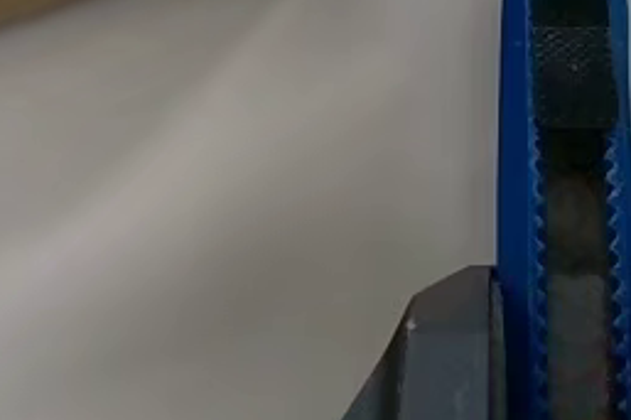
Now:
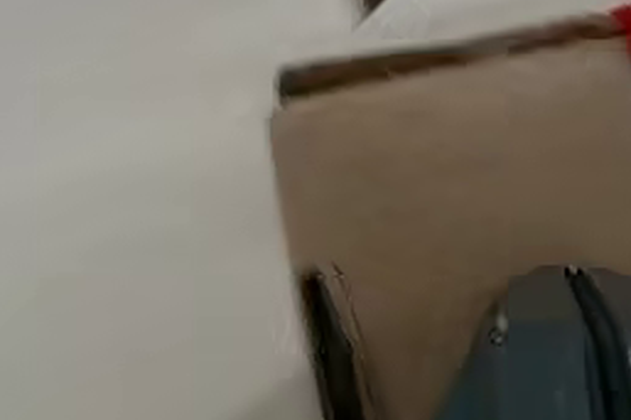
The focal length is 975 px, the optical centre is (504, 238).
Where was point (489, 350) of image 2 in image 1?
on the gripper
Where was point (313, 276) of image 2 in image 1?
on the gripper
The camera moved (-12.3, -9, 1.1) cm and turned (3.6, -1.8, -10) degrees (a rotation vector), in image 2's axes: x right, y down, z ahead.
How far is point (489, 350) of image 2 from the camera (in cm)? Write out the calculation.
Match in image 1: it moves with the camera, so can't triangulate
Depth by eye ≈ 7.5 cm
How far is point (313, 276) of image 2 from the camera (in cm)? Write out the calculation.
Match in image 1: it moves with the camera, so can't triangulate
Depth by eye ≈ 10.8 cm
